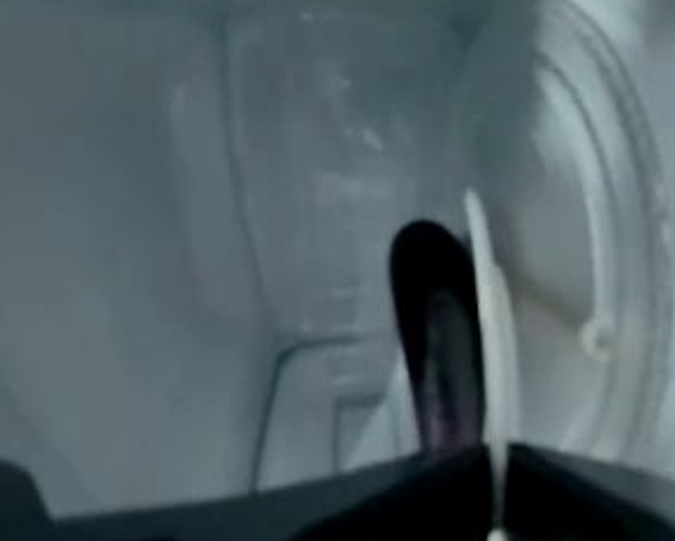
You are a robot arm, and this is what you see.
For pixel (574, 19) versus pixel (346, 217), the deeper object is pixel (346, 217).
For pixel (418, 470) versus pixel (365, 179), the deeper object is pixel (365, 179).
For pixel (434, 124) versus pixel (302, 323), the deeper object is pixel (302, 323).
